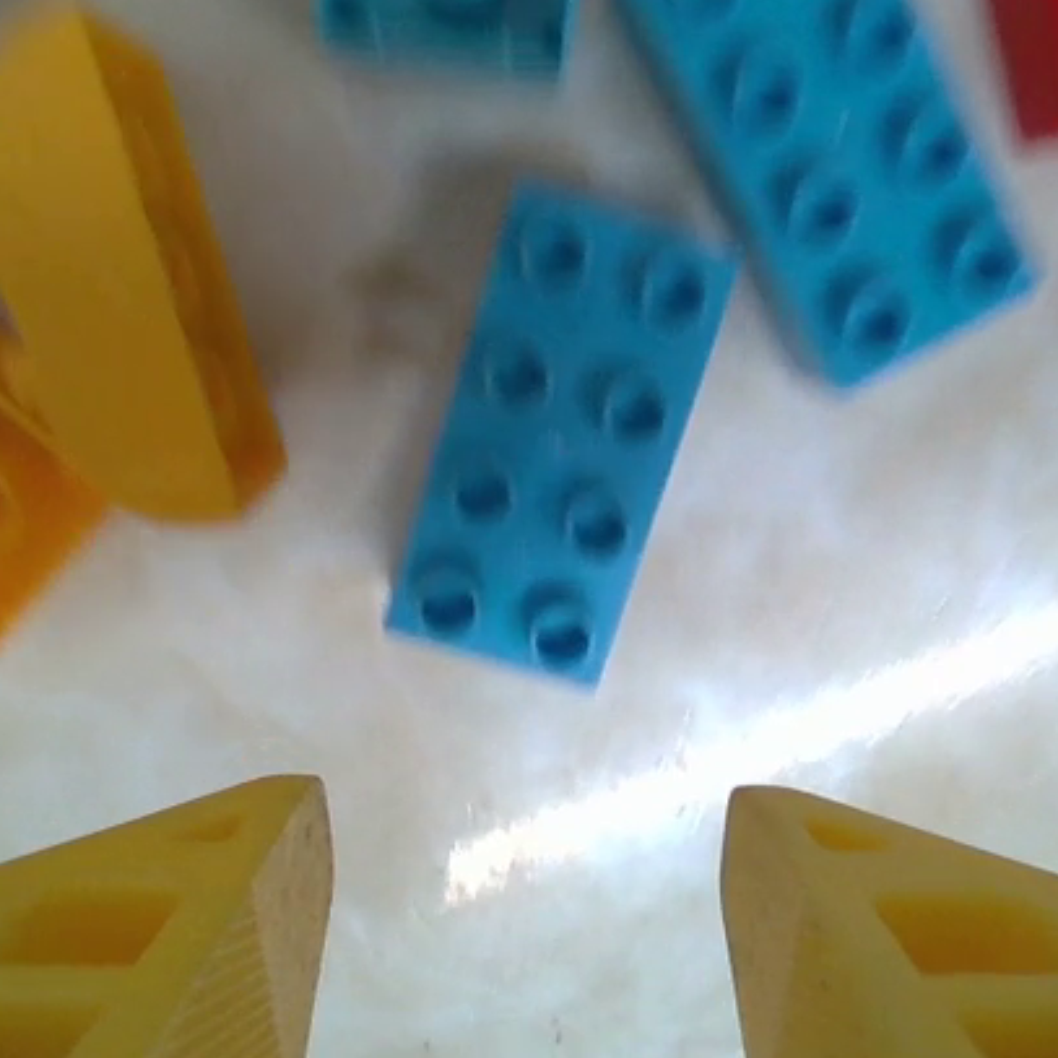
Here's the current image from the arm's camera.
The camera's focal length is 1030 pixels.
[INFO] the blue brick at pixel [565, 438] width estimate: 3.1 cm
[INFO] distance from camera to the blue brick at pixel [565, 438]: 13.7 cm
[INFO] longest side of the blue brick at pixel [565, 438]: 6.3 cm
